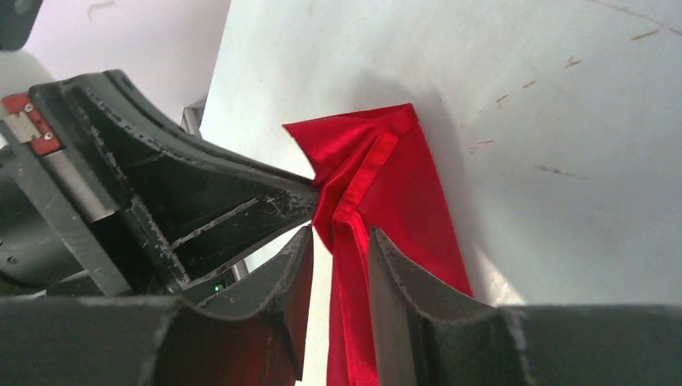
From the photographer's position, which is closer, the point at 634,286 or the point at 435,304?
the point at 435,304

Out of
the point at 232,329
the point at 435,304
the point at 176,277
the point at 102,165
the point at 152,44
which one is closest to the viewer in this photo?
the point at 232,329

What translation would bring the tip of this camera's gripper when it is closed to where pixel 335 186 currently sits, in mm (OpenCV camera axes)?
(-3, -20, 32)

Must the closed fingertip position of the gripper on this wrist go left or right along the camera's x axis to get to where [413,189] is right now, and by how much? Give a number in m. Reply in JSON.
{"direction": "right", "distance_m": 0.035}

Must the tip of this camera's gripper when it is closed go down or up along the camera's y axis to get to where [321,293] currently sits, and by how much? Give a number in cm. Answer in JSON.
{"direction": "down", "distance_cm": 5.4}

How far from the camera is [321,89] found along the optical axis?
0.24m

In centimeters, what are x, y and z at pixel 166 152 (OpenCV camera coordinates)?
(-7.5, -1.7, 14.5)

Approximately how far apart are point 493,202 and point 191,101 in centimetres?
51.0

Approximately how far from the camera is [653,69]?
103mm

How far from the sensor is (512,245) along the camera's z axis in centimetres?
13.7

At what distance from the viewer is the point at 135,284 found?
0.478 feet

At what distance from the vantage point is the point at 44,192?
12.3 centimetres

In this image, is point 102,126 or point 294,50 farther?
point 294,50

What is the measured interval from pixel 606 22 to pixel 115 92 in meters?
0.18

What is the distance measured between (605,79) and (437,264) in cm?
9.5

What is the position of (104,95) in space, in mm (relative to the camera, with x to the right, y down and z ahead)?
(-93, -38, 134)

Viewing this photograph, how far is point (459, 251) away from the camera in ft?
0.51

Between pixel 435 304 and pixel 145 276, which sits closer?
pixel 435 304

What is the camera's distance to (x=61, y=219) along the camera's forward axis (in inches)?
5.03

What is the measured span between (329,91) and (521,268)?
6.35 inches

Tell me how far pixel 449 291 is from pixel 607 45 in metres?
0.10

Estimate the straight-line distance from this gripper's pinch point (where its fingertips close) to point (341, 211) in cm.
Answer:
3.7

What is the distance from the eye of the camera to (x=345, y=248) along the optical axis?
7.53 inches

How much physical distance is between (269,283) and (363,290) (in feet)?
0.37

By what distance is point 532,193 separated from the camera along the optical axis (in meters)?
0.13

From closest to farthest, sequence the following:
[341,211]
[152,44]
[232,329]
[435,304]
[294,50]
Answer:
[232,329], [435,304], [341,211], [294,50], [152,44]

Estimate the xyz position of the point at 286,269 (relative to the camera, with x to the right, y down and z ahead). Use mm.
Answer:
(-16, 21, 95)
